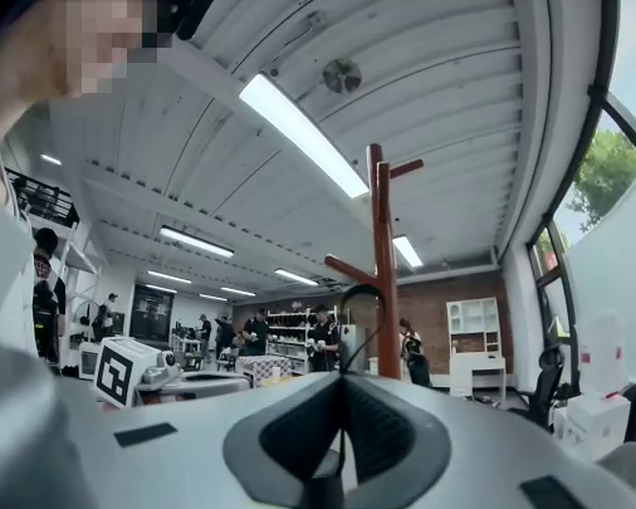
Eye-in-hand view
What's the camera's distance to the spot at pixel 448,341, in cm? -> 332.5 centimetres.
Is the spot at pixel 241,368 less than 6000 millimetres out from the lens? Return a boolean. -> True
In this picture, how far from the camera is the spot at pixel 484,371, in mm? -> 2527 millimetres.
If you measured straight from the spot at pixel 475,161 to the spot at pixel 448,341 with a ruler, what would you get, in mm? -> 3681 millimetres.
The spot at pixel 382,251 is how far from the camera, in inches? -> 10.7 inches.
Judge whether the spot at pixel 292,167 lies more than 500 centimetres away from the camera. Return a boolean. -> False
